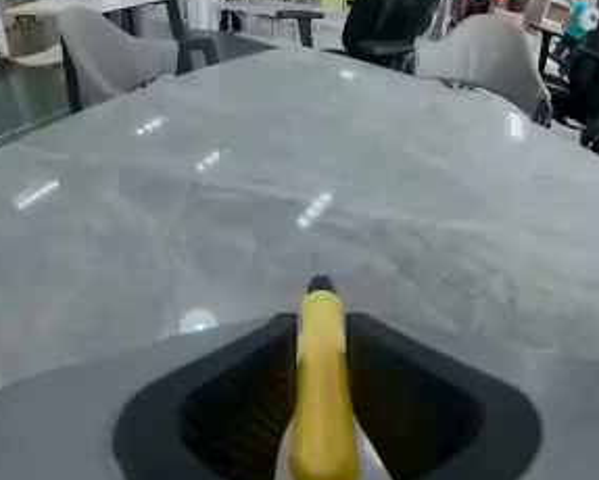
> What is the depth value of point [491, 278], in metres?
0.217
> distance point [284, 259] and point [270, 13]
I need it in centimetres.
310.7
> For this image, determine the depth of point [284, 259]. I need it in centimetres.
22.3
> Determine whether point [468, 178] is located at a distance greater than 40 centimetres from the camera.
no
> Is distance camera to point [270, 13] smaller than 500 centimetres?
yes
